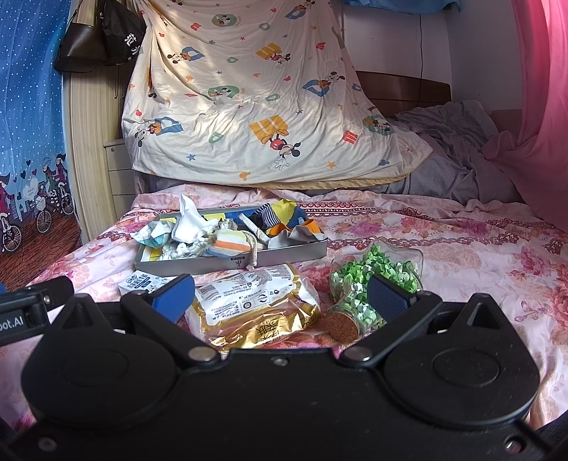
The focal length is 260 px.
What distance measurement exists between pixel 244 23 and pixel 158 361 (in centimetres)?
153.2

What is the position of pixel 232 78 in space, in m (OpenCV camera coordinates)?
(-0.236, -0.661, 1.056)

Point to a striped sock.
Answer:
(268, 215)

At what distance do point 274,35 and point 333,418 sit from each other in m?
1.432

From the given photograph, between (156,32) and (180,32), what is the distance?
0.437ft

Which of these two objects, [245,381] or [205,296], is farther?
[205,296]

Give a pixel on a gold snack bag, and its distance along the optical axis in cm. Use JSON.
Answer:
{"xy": [256, 305], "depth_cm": 29.0}

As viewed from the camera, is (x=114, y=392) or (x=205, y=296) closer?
(x=114, y=392)

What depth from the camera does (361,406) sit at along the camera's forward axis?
0.136 ft

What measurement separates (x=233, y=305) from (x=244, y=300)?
1.4 cm

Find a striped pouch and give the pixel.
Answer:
[227,245]

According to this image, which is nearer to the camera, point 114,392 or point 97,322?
point 114,392

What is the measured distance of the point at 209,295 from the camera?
289 mm

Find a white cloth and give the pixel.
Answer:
(190, 222)

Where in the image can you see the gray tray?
(231, 262)

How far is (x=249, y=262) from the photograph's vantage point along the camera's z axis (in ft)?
1.440

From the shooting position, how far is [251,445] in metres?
0.033

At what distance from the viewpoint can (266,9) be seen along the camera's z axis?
3.595 feet

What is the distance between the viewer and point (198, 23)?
1059 millimetres

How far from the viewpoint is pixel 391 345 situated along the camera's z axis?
0.059 metres

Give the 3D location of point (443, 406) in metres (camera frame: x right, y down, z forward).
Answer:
(0.032, 0.037, 0.036)

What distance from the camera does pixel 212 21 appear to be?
107.9 centimetres
